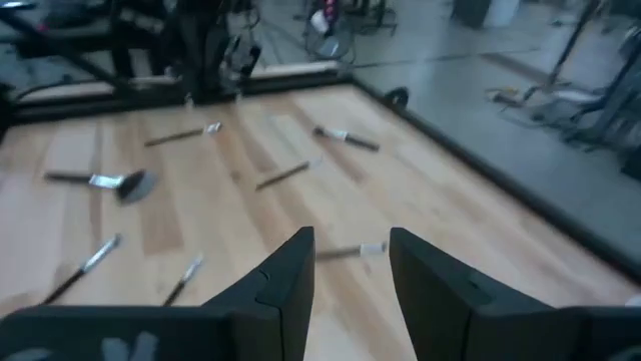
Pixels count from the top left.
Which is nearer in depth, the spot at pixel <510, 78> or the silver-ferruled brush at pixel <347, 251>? the silver-ferruled brush at pixel <347, 251>
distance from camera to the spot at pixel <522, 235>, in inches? 18.5 inches
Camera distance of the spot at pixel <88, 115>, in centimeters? 63.7 centimeters
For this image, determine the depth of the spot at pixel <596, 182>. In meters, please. 2.315 meters
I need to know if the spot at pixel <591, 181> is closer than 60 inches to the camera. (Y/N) N
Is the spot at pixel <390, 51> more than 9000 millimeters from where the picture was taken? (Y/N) N
